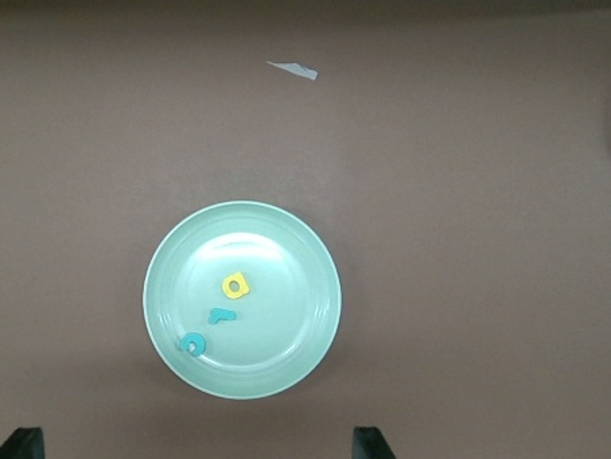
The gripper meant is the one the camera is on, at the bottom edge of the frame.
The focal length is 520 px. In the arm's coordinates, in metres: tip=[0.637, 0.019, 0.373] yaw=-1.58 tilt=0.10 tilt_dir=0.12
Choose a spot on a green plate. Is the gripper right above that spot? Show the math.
Green plate: at (304, 249)
Where the gripper would land: (229, 306)
Gap right in the image ≈ 0.078 m
Gap up in the image ≈ 0.057 m
Image right, in the arm's axes = (cos(yaw), sin(yaw)) = (cos(-1.58), sin(-1.58)) = (-0.009, -1.000)
Image up, in the arm's axes = (-sin(yaw), cos(yaw)) = (1.000, -0.009)
Move = gap right × image right + gap up × image up = 0.078 × (-0.009, -1.000) + 0.057 × (1.000, -0.009) = (0.056, -0.079) m
Goal = tip + move = (0.637, 0.019) + (0.056, -0.079) = (0.693, -0.060) m
Length of the move = √(0.056² + (-0.079)²) = 0.097 m
Lined up (within 0.02 m)? 0.097 ≥ 0.02, so no
